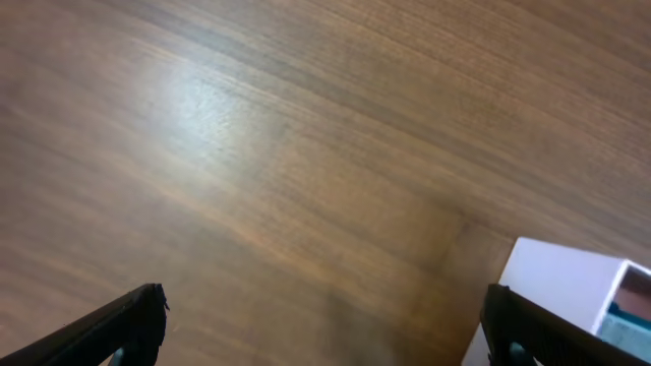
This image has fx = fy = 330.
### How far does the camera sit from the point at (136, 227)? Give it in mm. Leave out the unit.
265

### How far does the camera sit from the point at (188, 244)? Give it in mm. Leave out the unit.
266

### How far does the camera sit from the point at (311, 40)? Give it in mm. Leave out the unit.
278

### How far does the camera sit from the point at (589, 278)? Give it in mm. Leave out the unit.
189

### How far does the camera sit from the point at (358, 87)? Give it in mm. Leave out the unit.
278

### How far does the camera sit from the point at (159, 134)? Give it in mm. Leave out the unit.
270

